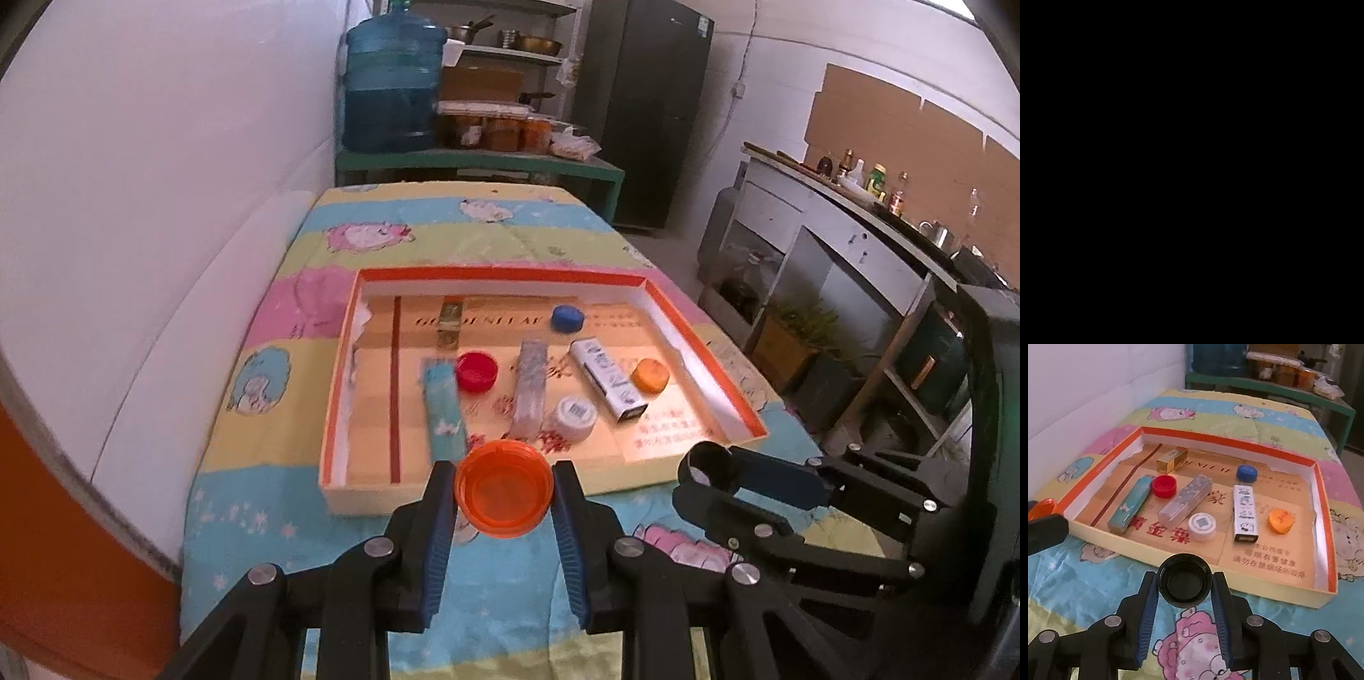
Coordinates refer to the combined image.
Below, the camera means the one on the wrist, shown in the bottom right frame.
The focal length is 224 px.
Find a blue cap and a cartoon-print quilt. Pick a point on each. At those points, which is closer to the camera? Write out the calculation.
Blue cap: pixel (1246, 472), depth: about 29.4 cm
Cartoon-print quilt: pixel (1190, 653), depth: about 15.6 cm
Compare the depths: 15.6 < 29.4
Answer: cartoon-print quilt
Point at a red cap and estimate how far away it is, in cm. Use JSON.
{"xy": [1164, 486], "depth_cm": 28.1}
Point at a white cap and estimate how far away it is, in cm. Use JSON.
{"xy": [1202, 527], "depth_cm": 22.8}
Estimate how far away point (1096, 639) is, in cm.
6.6
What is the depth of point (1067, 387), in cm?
29.5
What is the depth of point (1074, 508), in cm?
25.1
